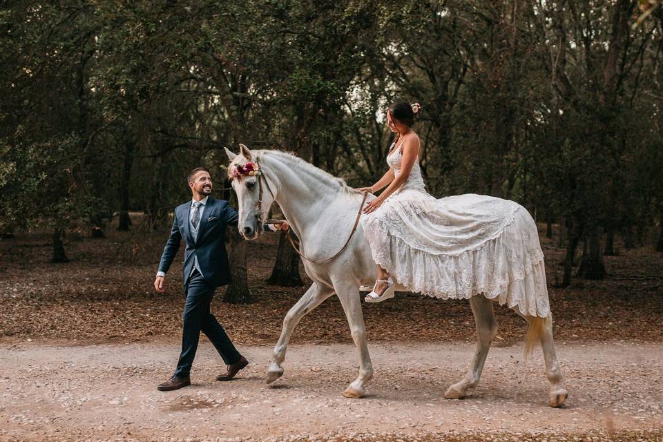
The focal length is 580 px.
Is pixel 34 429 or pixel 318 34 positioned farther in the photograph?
pixel 318 34

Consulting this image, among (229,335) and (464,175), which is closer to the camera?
(229,335)

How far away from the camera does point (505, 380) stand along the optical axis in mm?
6699

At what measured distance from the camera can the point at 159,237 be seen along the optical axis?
40.2 ft

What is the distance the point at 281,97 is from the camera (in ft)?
32.8

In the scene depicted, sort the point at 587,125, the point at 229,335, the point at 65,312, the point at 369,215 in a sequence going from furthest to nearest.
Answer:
1. the point at 587,125
2. the point at 65,312
3. the point at 229,335
4. the point at 369,215

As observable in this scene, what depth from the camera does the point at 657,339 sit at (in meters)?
9.21

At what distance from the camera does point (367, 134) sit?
60.0ft

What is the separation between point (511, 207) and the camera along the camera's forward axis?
5.84 m

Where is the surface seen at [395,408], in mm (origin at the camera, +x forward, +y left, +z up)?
(5508, -601, -1765)

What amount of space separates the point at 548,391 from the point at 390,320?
4853mm

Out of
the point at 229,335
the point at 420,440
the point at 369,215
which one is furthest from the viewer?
the point at 229,335

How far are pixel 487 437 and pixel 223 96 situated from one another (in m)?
8.36

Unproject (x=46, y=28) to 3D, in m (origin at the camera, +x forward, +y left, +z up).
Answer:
(12.48, 6.08, 4.10)

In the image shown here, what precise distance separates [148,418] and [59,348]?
3.79 metres

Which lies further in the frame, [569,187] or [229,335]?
[569,187]

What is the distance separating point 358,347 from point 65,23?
11.1 metres

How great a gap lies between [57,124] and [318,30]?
21.8 ft

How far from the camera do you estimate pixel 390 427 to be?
4.95 m

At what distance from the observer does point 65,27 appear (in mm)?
13539

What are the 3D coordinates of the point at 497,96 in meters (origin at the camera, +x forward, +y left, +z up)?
(12.16, -3.45, 2.59)

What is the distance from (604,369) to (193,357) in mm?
4992

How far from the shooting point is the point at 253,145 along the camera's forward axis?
36.6 ft
